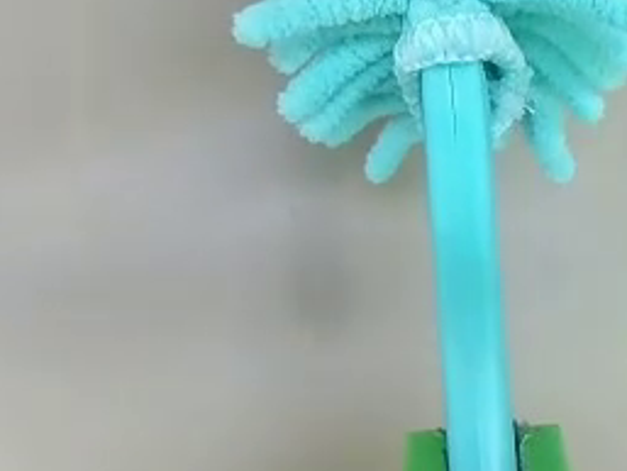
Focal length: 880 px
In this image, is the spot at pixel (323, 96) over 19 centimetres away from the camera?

no

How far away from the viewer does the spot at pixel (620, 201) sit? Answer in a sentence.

The distance between the camera and the spot at pixel (620, 201) comes out to 25.7 centimetres.

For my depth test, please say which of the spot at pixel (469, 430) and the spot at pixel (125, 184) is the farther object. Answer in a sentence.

Comparing the spot at pixel (469, 430) with the spot at pixel (125, 184), the object at greater depth is the spot at pixel (125, 184).

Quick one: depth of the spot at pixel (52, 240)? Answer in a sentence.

The spot at pixel (52, 240) is at a depth of 25.8 centimetres.

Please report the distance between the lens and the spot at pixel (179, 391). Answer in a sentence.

Looking through the camera, the spot at pixel (179, 391) is about 25.5 centimetres away.

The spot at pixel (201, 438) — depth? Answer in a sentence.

Seen from the camera, the spot at pixel (201, 438) lies at a depth of 25.4 centimetres.

